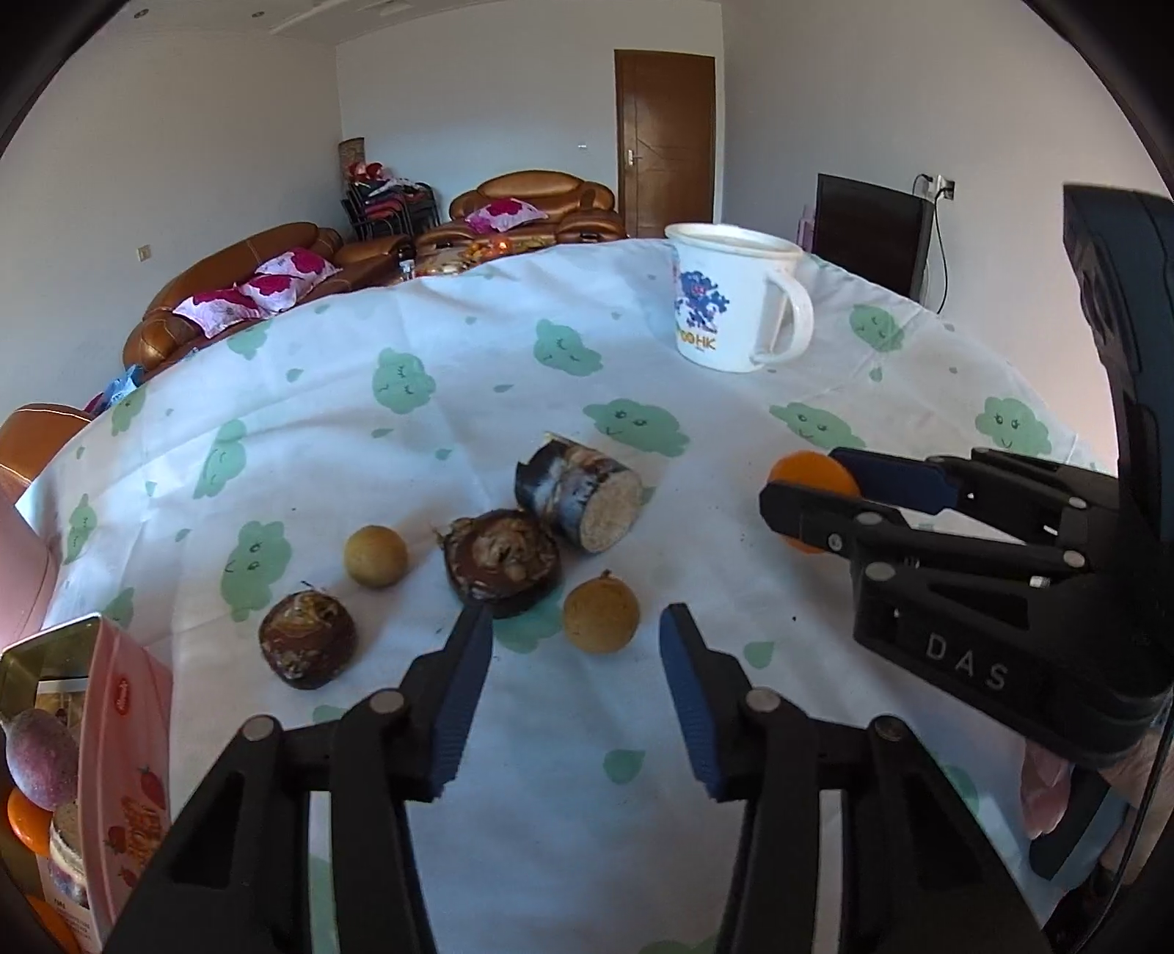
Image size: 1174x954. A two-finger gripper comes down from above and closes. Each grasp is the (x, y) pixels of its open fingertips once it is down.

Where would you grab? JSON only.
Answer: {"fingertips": [[302, 575], [336, 738]]}

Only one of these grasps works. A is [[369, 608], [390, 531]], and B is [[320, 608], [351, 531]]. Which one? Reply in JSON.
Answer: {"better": "A", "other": "slips"}

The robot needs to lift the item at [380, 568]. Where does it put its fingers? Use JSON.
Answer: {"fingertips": [[375, 609], [395, 529]]}

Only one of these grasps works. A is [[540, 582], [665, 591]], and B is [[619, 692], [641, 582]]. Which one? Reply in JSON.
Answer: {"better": "B", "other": "slips"}

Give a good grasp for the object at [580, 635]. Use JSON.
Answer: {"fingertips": [[534, 627], [668, 629]]}

